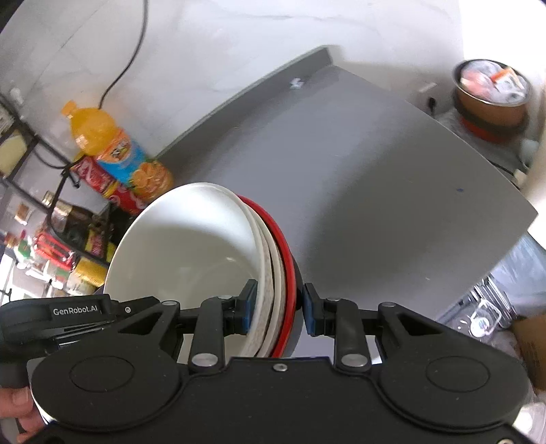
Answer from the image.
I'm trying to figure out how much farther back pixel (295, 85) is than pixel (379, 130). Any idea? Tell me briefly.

Something like 13.8 cm.

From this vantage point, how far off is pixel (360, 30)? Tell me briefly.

It's about 43.7 cm away.

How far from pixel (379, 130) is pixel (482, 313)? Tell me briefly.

Estimated: 64.6 cm.

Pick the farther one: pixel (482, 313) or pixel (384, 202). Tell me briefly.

pixel (482, 313)

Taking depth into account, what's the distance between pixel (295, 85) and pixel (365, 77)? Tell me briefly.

approx 21.5 cm

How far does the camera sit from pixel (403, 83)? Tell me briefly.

I'd estimate 58.9 cm.

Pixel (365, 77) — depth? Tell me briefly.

Close to 54.2 cm.

